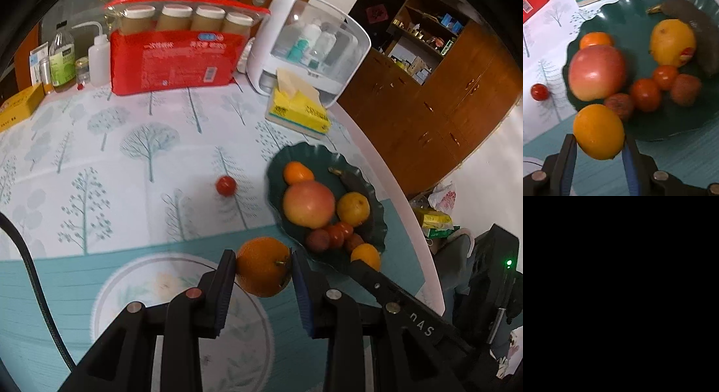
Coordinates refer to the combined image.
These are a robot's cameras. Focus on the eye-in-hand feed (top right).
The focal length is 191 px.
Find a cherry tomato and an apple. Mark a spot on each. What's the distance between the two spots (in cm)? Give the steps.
Cherry tomato: at (540, 92), depth ≈ 27.2 cm
Apple: at (596, 72), depth ≈ 19.1 cm
Gap across the image ≈ 8.8 cm
Depth gap = 27.2 - 19.1 = 8.1 cm
Distance = √(gap across the image² + depth gap²) = √(8.8² + 8.1²) = 12.0 cm
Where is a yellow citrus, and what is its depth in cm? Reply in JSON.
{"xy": [673, 42], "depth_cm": 17.7}
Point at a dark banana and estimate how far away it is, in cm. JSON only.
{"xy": [701, 31], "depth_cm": 18.8}
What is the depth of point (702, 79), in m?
0.190
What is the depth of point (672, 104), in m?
0.192
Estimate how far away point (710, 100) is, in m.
0.168
